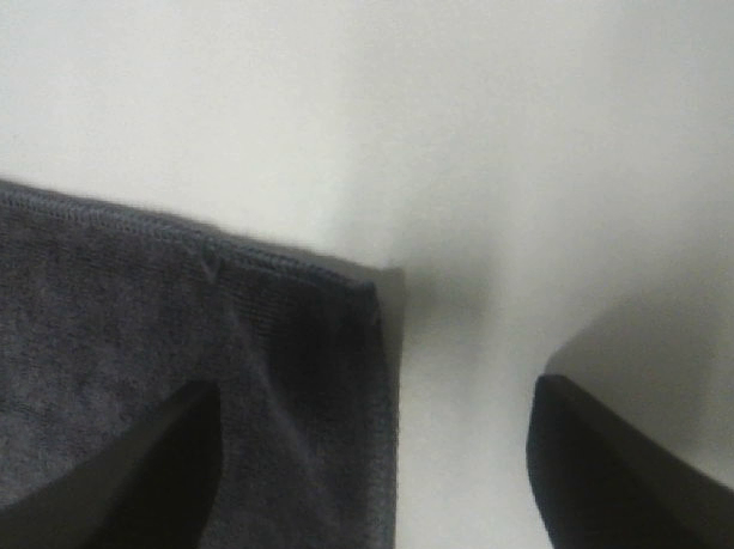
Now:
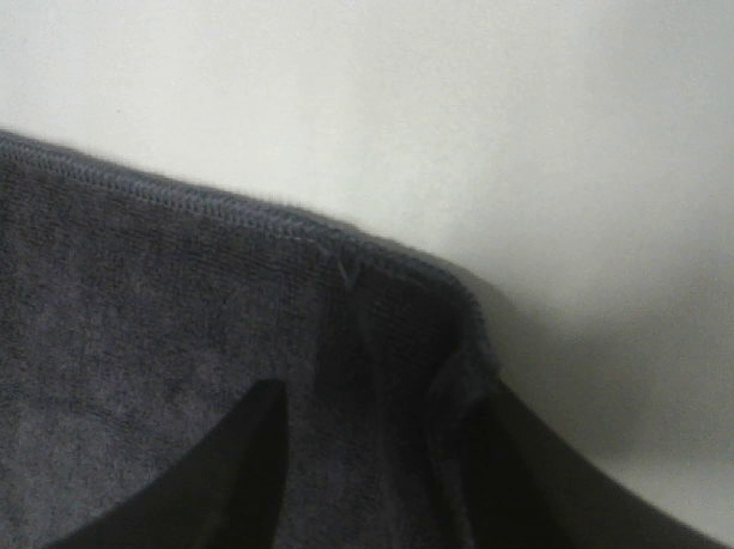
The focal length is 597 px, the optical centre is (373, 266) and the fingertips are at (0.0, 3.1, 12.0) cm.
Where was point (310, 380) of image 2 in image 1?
[192, 366]
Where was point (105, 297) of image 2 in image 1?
[17, 303]
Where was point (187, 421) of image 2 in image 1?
[95, 411]
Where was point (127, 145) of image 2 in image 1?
[22, 166]
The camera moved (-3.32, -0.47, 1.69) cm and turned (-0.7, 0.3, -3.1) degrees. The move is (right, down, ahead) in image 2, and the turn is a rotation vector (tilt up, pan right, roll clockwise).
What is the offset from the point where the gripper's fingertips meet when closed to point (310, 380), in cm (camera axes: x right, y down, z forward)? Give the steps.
Same point in image 1: (192, 366)
Lens distortion: small
With the camera's turn undone = (192, 366) rotated by (0.7, -0.3, 3.1) degrees = (184, 349)
Shift in x = 184 - 310 = -126 px
Pixels from centre = 184 - 373 = -189 px
Depth = (focal length · move right - pixels from centre · move ahead) / shift = (597 · (-3.32) - (-189) · 1.69) / (-126) = (-1982.04 - (-319.41)) / (-126) = -1662.63 / (-126) = 13.2 cm
Right of the camera = (x - centre x) · depth / focal length = (310 - 373) · 13.2 / 597 = -1.4 cm
Down from the camera = (y - centre y) · depth / focal length = (380 - 266) · 13.2 / 597 = 2.5 cm
From the fingertips = (right, down, depth) - fingertips = (-1.4, 2.5, 13.2) - (0.0, 3.1, 12.0) = (-1.4, -0.6, 1.2) cm
Would closing now pinch that exact spot? maybe
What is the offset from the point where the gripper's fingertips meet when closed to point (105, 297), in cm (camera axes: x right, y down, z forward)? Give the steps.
Same point in image 1: (17, 303)
Lens distortion: small
With the camera's turn undone = (17, 303) rotated by (0.7, -0.3, 3.1) degrees = (12, 276)
Shift in x = 12 - 105 = -93 px
Pixels from centre = 12 - 373 = -361 px
Depth = (focal length · move right - pixels from centre · move ahead) / shift = (597 · (-3.32) - (-361) · 1.69) / (-93) = (-1982.04 - (-610.09)) / (-93) = -1371.95 / (-93) = 14.8 cm
Right of the camera = (x - centre x) · depth / focal length = (105 - 373) · 14.8 / 597 = -6.6 cm
Down from the camera = (y - centre y) · depth / focal length = (297 - 266) · 14.8 / 597 = 0.8 cm
From the fingertips = (right, down, depth) - fingertips = (-6.6, 0.8, 14.8) - (0.0, 3.1, 12.0) = (-6.6, -2.3, 2.8) cm
Would closing now pinch that exact spot? no
